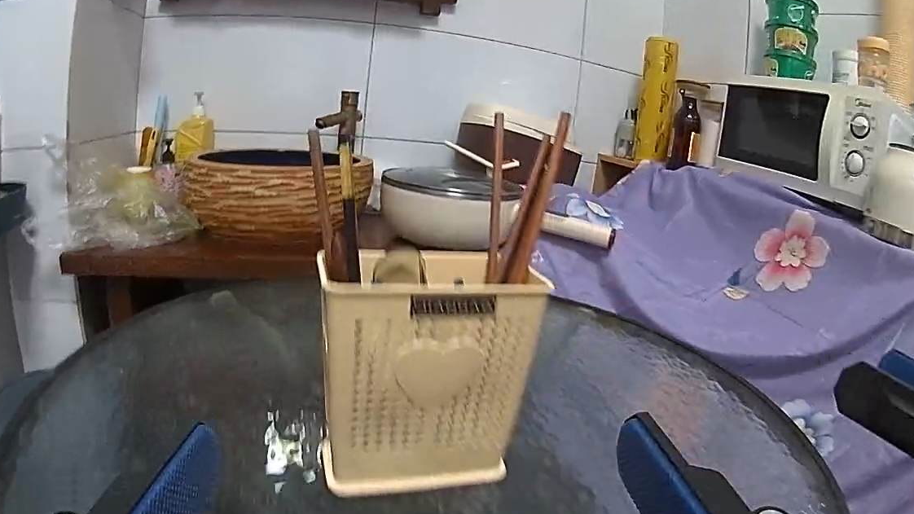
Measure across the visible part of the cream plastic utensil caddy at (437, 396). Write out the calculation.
Physical span ≈ 17.0 cm
Opposite edges: (434, 252), (440, 488)
Apparent span = sqrt((440 - 434)^2 + (488 - 252)^2) = 236 px
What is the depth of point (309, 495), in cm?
31.6
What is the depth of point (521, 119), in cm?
110.1
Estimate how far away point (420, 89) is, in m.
1.225
